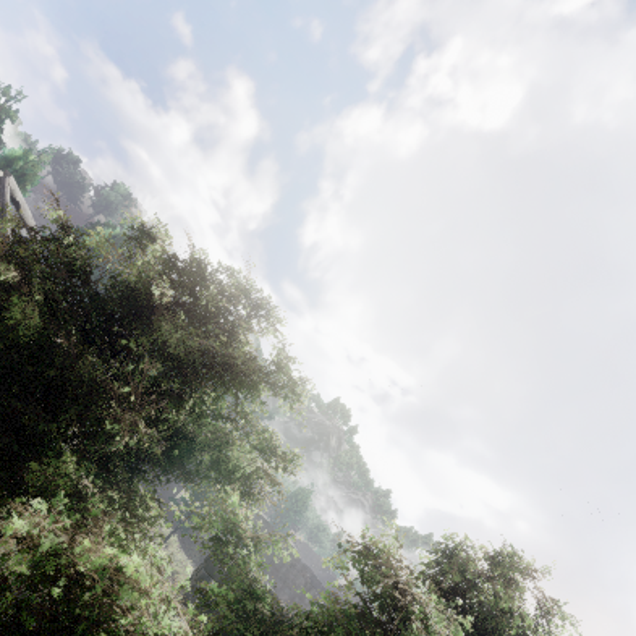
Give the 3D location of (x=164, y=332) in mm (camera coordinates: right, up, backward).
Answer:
(-2885, -256, -10044)

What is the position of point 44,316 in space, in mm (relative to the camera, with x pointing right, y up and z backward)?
(-4431, 46, -8781)

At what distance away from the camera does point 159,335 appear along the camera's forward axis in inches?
389

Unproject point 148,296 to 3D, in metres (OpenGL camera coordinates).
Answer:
(-3.04, 0.40, -9.58)

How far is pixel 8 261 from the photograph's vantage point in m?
9.04

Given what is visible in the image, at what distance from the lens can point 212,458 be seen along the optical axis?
31.5 ft

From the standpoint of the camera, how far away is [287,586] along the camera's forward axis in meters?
45.3

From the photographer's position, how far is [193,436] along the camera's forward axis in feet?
32.9

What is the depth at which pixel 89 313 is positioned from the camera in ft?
35.4

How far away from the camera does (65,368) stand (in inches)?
327

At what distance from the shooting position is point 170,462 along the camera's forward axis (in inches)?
413

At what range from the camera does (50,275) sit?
10.2m
